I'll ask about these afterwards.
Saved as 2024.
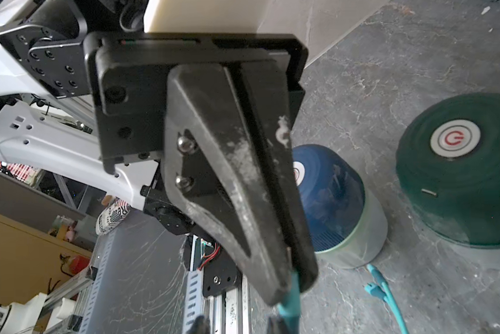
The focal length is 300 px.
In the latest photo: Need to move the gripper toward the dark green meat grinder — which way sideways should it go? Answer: right
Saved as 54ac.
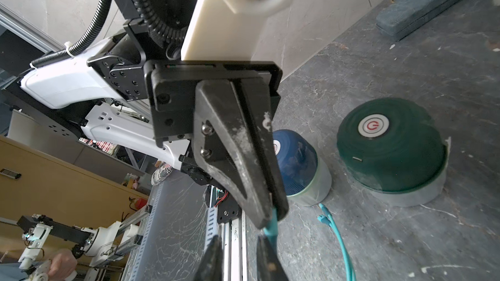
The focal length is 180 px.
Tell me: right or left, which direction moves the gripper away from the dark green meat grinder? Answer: left
